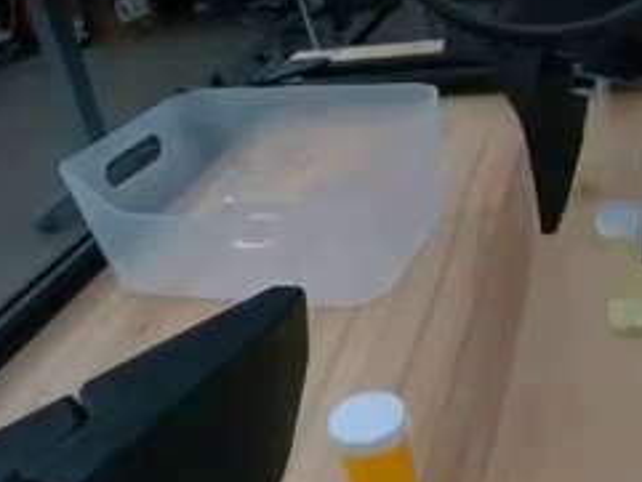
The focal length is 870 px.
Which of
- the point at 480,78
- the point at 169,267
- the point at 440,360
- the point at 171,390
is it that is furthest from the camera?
the point at 480,78

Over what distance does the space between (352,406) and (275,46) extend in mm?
3682

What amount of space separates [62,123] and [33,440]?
403.4 centimetres

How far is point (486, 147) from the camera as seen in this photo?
63.5 cm

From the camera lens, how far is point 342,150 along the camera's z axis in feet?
1.930

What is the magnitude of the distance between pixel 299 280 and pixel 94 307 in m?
0.134

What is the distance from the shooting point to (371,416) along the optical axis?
0.294 meters

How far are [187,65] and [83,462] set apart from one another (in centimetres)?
409.2

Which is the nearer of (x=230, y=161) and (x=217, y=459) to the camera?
(x=217, y=459)

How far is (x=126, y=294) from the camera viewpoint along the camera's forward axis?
0.557 meters

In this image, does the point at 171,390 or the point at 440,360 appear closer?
the point at 171,390

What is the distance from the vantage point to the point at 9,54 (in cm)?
496.5

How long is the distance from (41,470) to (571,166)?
0.374m

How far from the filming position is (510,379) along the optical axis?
390 mm

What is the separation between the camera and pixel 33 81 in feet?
15.354

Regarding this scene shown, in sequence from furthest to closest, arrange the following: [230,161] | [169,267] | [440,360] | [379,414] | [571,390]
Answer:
[230,161], [169,267], [440,360], [571,390], [379,414]

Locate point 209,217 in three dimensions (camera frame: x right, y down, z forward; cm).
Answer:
(-5.8, -1.4, 49.6)

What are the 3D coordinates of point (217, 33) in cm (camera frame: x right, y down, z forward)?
(-50.1, -104.6, 448.0)

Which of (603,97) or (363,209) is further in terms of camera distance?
(603,97)

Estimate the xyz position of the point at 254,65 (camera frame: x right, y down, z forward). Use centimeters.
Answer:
(-27.2, -76.0, 382.6)

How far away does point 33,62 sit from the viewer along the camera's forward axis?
16.448ft

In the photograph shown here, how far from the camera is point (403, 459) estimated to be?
0.300 m

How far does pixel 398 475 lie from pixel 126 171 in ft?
1.110
